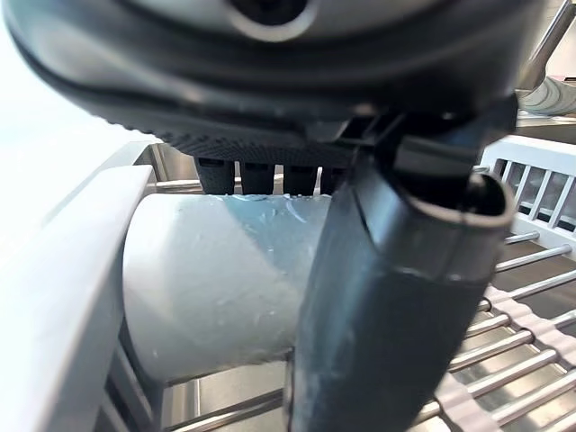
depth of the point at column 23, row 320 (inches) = 2.5
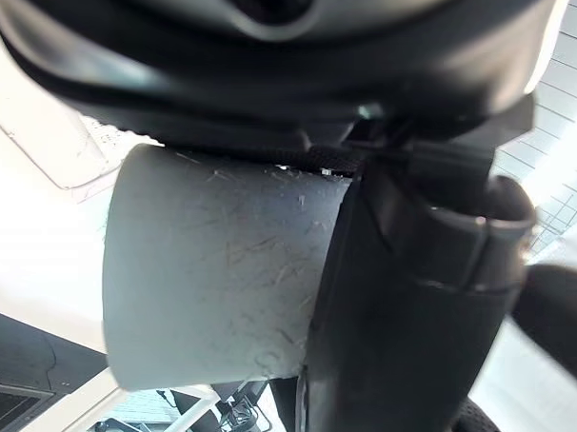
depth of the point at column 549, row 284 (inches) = 2.5
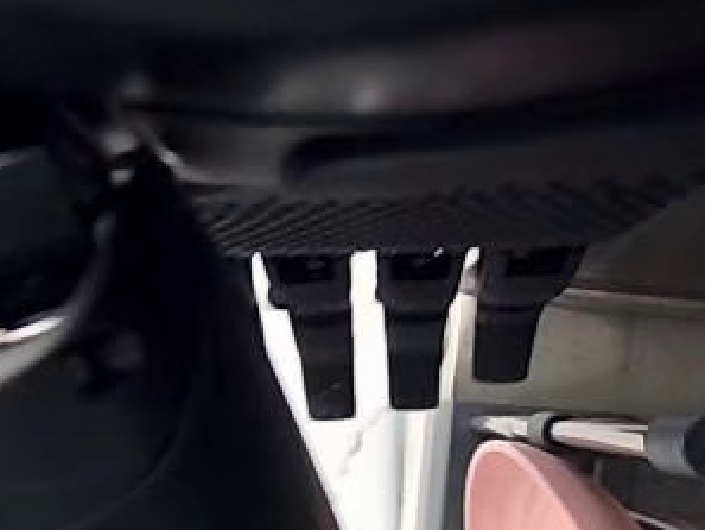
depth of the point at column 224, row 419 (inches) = 2.5
